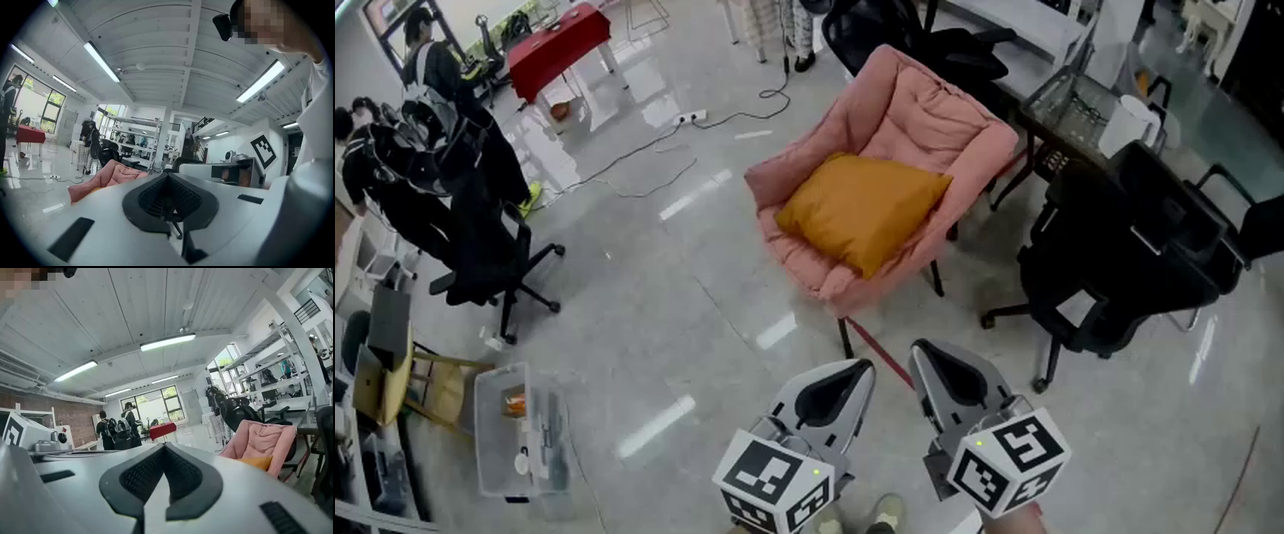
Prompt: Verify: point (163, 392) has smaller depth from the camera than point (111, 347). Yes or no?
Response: No

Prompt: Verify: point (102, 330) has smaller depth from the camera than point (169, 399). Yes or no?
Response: Yes

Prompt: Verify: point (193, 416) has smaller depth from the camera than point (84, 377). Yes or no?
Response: No

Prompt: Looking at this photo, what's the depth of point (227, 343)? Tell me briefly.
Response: Depth: 2.65 m.

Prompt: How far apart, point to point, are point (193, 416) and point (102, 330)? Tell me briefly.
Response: That's roughly 4.83 m.

